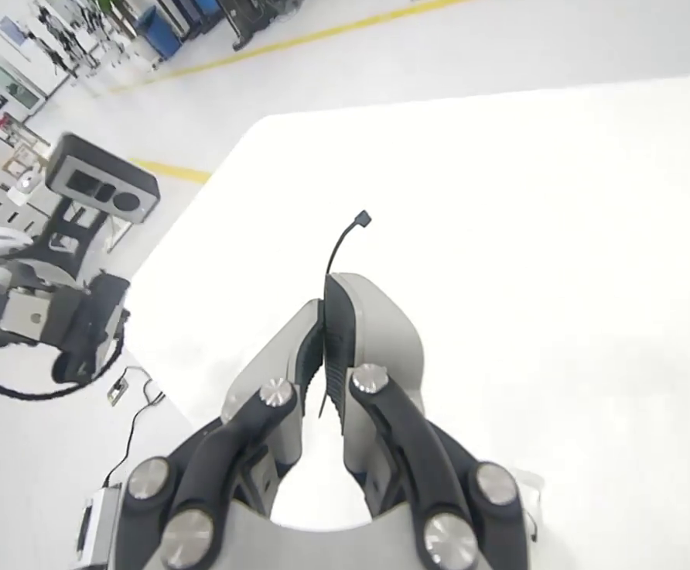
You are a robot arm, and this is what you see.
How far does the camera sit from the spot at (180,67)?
About 3.90 meters.

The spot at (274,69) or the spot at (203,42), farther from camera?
The spot at (203,42).

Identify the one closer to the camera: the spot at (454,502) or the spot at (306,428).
The spot at (454,502).

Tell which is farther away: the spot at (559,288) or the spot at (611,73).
The spot at (611,73).

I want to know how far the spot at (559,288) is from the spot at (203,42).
About 4.99 meters.

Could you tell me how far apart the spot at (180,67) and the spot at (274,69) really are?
About 1.94 meters.

